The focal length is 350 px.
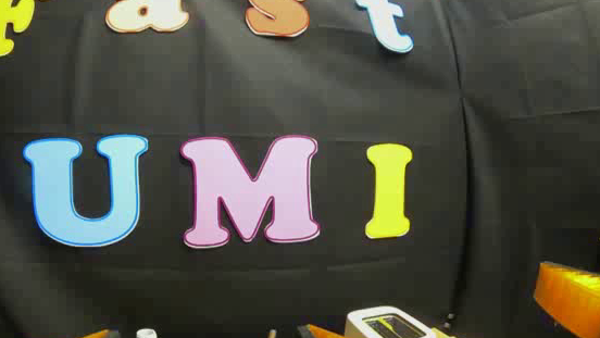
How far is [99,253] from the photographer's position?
76.4cm

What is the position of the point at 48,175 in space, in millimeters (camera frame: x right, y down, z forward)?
(-646, 18, 731)

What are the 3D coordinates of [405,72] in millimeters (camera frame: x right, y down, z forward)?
(381, -367, 1126)

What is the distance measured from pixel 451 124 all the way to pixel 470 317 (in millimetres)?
760

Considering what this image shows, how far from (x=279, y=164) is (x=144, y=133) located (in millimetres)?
380

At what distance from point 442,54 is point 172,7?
3.223ft

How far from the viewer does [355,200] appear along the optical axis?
100.7 centimetres

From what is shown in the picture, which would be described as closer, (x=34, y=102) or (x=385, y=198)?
(x=34, y=102)

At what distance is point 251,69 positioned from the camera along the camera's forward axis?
0.955 metres

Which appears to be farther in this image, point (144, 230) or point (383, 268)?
point (383, 268)

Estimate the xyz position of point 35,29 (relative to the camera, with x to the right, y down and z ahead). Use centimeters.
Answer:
(-76.7, -50.6, 75.2)

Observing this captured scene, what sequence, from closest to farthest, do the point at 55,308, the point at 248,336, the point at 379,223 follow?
the point at 55,308, the point at 248,336, the point at 379,223

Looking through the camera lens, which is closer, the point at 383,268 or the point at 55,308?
the point at 55,308

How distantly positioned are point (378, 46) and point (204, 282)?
998mm

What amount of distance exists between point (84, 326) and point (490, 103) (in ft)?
4.997

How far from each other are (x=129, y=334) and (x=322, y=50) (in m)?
1.104

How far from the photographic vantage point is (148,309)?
79.4 cm

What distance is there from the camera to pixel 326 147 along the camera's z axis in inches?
39.26

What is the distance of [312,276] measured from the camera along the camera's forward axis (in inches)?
37.01

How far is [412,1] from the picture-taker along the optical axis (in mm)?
1201

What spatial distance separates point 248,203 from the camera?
911 millimetres

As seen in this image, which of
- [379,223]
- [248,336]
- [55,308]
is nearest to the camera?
[55,308]

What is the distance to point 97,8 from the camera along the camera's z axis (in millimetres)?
826
